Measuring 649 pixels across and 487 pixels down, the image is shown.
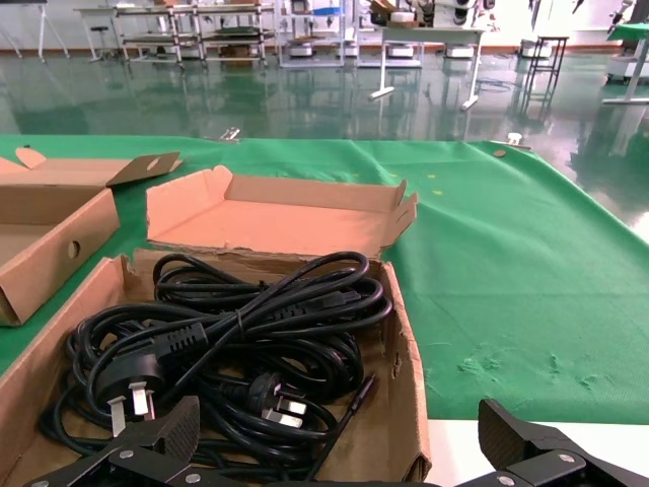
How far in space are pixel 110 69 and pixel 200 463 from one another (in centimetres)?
529.5

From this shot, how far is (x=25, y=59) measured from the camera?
191.57 inches

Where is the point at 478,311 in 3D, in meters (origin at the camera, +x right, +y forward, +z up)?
(0.132, 0.345, -0.058)

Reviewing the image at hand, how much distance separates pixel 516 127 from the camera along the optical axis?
267.9 cm

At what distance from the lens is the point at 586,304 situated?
347 mm

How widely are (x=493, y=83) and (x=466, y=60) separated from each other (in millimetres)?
757

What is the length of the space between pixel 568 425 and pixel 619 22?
4541 mm

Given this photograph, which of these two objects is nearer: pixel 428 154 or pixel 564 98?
pixel 428 154

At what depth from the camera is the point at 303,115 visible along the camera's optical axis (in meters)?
3.032

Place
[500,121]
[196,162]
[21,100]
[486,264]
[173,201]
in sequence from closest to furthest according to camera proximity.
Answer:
[486,264] → [173,201] → [196,162] → [500,121] → [21,100]

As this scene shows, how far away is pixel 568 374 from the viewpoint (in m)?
0.286

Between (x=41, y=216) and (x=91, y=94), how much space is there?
3907 mm

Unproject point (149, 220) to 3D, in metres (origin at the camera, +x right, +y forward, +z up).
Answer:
(-0.177, 0.396, 0.024)

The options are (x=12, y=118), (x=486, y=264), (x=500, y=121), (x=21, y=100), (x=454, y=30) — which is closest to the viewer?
(x=486, y=264)

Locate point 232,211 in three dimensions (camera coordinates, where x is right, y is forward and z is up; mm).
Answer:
(-116, 492, 42)

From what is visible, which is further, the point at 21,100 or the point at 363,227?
the point at 21,100

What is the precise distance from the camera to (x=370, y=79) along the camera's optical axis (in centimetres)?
379.7

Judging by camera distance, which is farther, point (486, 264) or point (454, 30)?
point (454, 30)

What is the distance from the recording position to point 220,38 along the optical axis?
14.558ft

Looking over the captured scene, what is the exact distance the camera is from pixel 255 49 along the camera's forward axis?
14.923 feet

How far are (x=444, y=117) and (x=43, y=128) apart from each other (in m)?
2.950

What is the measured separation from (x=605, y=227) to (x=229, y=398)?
0.446m

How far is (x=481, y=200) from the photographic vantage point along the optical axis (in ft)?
1.705
